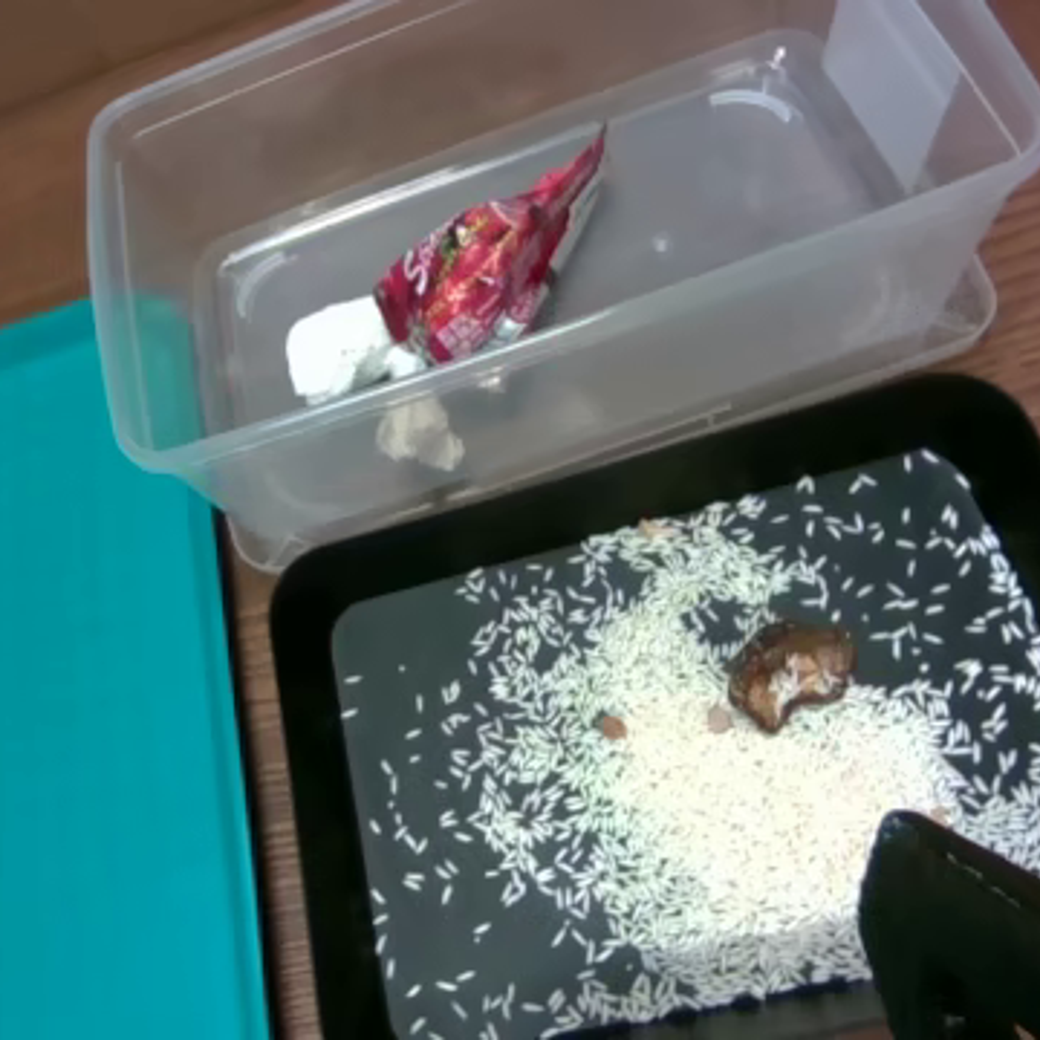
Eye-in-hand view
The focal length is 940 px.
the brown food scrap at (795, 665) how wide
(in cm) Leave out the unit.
2.9
